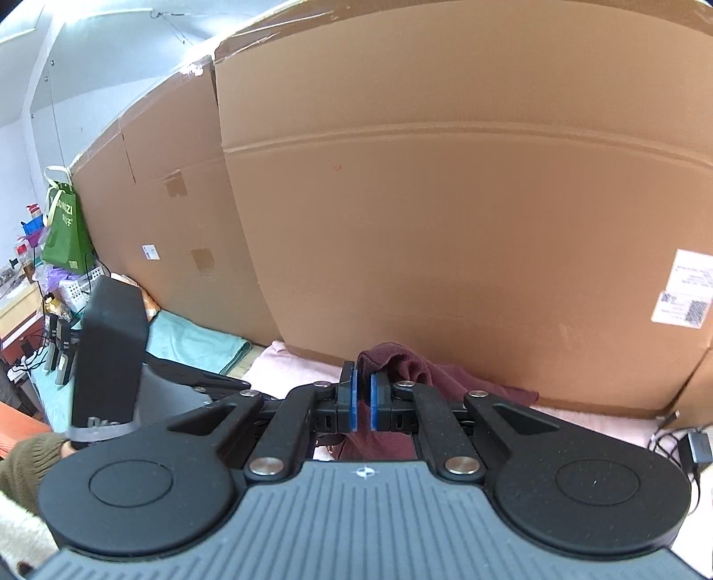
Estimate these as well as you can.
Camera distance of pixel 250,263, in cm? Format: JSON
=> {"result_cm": 52.2}
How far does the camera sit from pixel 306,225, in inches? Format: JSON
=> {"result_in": 15.9}
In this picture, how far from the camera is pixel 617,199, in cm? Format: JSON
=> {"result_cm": 22.2}
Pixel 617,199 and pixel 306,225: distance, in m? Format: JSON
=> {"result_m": 0.345}
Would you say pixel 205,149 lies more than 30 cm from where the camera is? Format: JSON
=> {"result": true}
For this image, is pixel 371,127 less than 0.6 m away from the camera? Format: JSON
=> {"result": true}
